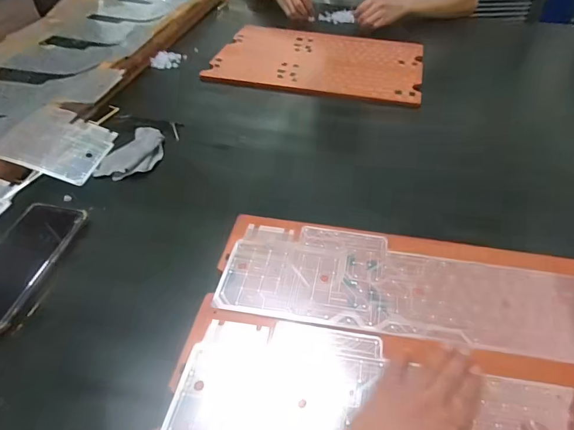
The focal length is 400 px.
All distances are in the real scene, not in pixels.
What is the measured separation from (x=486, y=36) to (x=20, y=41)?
6.999 ft

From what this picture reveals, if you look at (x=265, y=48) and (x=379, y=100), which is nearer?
(x=379, y=100)

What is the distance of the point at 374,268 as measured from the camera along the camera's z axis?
18.06 inches

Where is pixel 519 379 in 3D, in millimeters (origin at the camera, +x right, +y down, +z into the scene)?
(221, 156, 361)

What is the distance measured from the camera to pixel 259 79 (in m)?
0.792

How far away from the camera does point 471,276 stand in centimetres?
44.6

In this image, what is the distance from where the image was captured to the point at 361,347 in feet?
1.294

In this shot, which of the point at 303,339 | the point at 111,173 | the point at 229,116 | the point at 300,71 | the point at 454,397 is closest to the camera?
the point at 454,397

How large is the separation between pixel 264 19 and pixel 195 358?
1032 millimetres

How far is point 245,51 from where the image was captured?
34.55 inches

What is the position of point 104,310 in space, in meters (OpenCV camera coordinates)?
(-0.195, 0.102, 0.450)

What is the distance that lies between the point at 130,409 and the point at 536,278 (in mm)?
475

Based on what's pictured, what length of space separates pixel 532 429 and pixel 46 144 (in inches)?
27.59

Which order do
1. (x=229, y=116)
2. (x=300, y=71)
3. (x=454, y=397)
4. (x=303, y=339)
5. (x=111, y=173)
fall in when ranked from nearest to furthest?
(x=454, y=397) < (x=303, y=339) < (x=111, y=173) < (x=229, y=116) < (x=300, y=71)

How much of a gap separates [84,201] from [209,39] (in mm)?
552

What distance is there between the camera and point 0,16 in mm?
1073

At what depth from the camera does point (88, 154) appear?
0.628 meters

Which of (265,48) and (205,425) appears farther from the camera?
(265,48)

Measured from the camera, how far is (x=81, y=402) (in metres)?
0.417

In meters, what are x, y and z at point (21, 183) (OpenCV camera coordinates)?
(-0.363, -0.043, 0.587)

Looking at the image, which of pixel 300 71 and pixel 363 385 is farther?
pixel 300 71

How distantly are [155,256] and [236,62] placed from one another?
20.09 inches

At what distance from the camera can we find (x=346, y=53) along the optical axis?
2.844 feet
